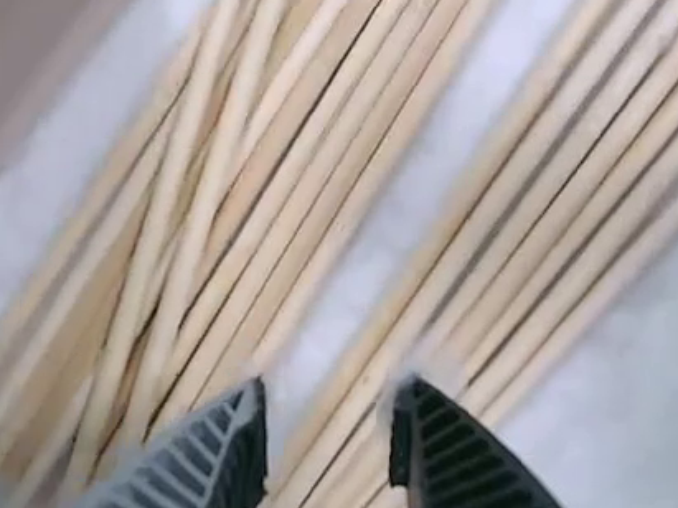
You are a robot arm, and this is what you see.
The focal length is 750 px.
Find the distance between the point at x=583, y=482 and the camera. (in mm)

~169 mm

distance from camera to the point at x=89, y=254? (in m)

~0.168 m

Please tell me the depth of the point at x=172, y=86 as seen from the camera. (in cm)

~16.3 cm

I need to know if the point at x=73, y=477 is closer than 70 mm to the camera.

no

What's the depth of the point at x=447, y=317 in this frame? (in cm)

~16.7 cm

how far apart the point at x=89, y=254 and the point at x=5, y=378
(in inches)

~1.4 in

